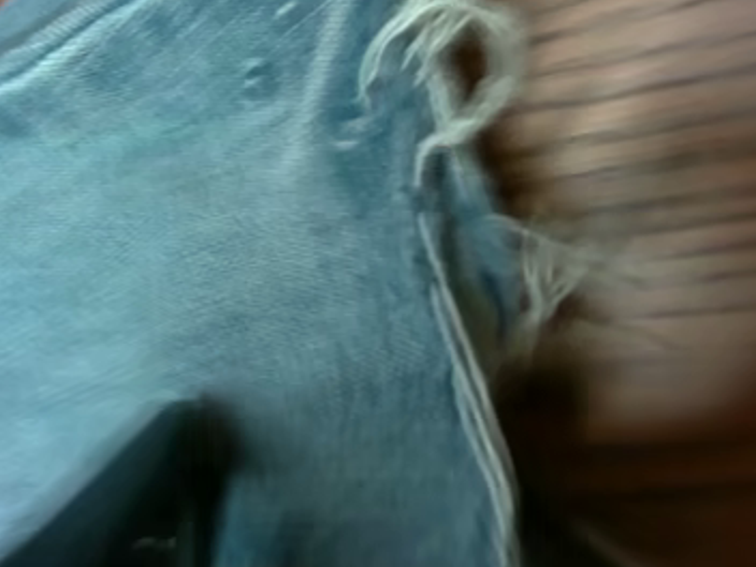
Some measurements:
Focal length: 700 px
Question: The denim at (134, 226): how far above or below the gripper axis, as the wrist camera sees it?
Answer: 1.2 centimeters up

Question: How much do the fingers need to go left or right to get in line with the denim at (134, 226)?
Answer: 3.1 centimeters left

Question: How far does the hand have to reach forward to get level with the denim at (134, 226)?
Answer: 3.9 centimeters

